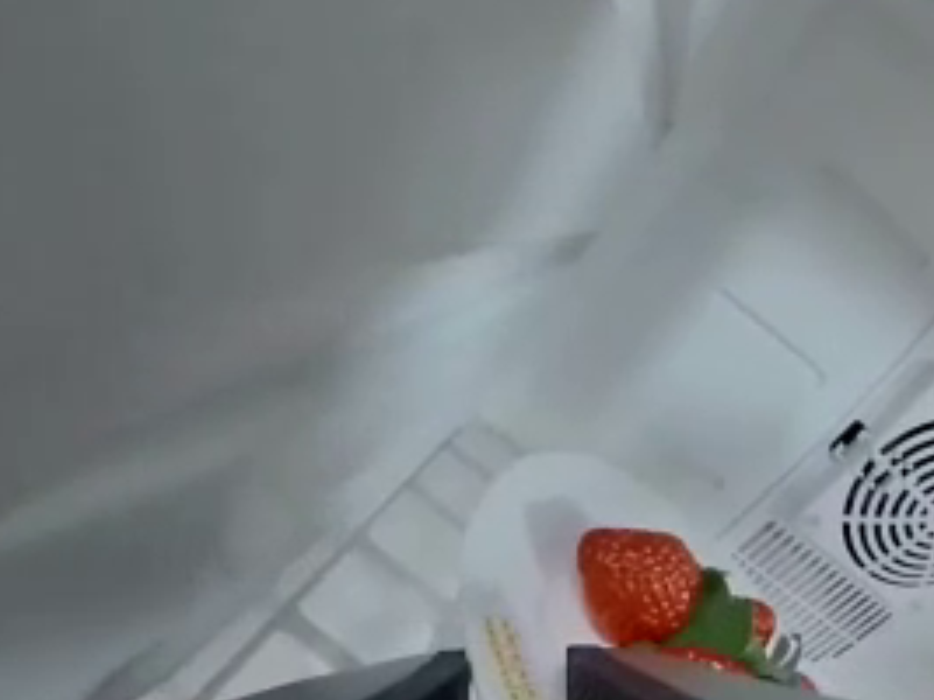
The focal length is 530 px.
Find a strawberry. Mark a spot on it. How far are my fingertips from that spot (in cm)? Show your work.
Where the fingertips would meet: at (549, 641), depth ≈ 11.0 cm
Strawberry: at (641, 579), depth ≈ 11.0 cm
Ahead = object depth - fingertip depth = 11.0 - 11.0 = 0.0 cm
Right of the fingertips ≈ 2.0 cm
Down from the fingertips ≈ -1.4 cm
Total distance = √(ahead² + right² + down²) = √(0.0² + 2.0² + (-1.4)²) = 2.4 cm
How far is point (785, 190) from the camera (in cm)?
16.5
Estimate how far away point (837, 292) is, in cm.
17.1
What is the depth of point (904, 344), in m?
0.169
